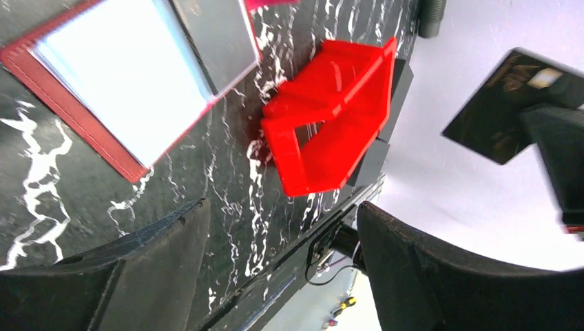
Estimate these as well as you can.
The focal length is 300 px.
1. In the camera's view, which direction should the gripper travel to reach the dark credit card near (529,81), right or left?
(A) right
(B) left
(A) right
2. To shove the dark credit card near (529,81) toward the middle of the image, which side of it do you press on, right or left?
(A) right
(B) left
(A) right
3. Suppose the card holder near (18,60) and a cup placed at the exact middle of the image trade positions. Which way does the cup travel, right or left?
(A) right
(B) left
(B) left
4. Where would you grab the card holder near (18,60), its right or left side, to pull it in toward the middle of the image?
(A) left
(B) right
(B) right
